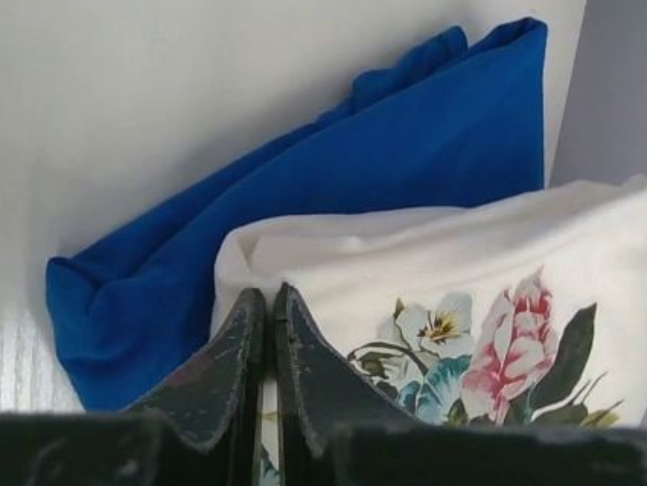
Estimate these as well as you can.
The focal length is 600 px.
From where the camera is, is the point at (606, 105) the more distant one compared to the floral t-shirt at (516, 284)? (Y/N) Y.
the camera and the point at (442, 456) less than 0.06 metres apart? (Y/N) Y.
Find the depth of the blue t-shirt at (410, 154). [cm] 21.5 centimetres.
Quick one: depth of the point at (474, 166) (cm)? 23.8 centimetres.
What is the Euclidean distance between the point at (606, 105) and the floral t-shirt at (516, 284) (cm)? 19.0 centimetres.
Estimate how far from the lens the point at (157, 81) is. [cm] 17.7 centimetres.
